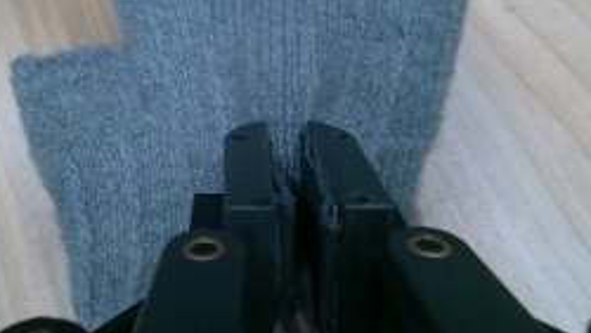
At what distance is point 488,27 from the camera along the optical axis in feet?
0.561

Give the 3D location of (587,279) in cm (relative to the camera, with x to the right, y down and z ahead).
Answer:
(8.1, 3.1, 15.6)

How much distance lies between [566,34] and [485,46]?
2.7cm

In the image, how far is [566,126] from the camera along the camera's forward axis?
0.543 feet

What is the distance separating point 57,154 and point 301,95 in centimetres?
5.5

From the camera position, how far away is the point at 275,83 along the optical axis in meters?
0.115

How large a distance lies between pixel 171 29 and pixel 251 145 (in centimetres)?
3.9

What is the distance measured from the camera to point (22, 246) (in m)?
0.145

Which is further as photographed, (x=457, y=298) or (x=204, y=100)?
(x=204, y=100)

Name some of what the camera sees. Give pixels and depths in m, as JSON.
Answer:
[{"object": "grey glove", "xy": [273, 1], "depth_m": 0.115}]

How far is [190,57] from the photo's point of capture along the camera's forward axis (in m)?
0.113

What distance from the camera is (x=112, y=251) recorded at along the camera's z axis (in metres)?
0.111

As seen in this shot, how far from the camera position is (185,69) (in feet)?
0.370

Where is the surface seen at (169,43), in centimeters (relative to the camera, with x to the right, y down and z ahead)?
(-2.9, -2.8, 11.3)

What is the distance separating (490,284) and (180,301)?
0.122 ft

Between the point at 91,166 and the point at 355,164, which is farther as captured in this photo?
the point at 91,166

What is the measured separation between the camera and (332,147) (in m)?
0.093

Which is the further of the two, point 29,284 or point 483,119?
point 483,119
